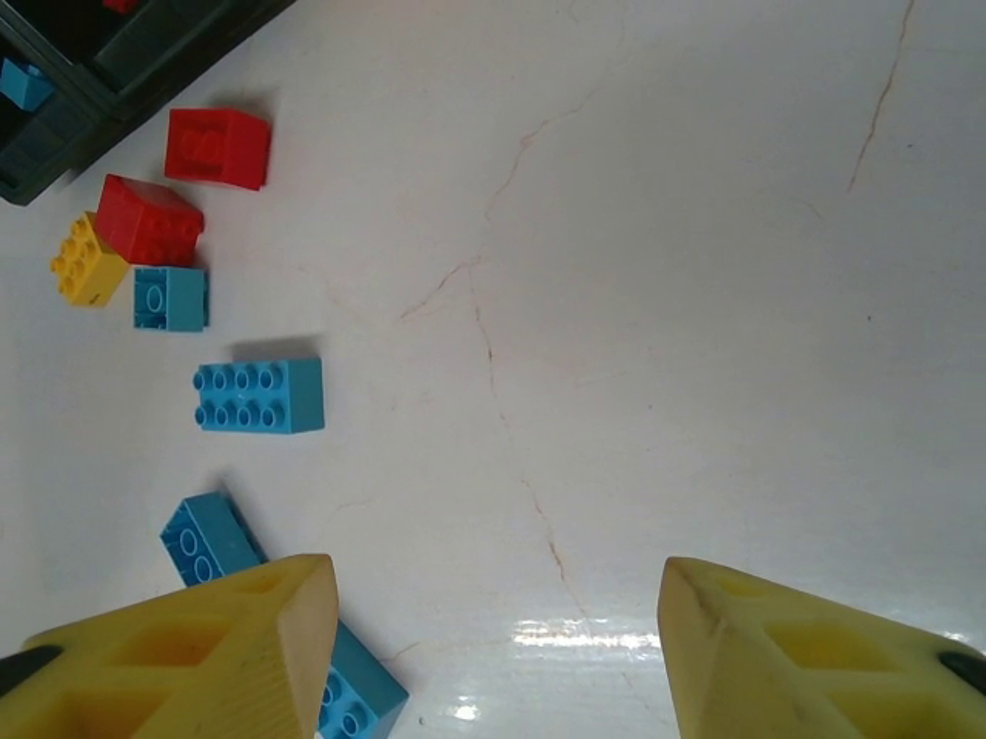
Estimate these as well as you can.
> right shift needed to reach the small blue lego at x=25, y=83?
No
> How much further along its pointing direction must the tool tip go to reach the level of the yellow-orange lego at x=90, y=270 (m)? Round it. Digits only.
0.25
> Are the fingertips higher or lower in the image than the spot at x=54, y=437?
Lower
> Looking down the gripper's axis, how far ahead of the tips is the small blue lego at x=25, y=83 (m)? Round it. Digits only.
0.28
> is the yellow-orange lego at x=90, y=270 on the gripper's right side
No
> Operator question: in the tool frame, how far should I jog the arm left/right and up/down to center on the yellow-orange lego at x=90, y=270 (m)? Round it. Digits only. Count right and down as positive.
[-0.23, 0.03]
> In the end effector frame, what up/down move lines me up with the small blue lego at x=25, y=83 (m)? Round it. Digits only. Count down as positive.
-0.06
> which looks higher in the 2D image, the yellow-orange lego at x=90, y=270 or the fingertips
The yellow-orange lego at x=90, y=270
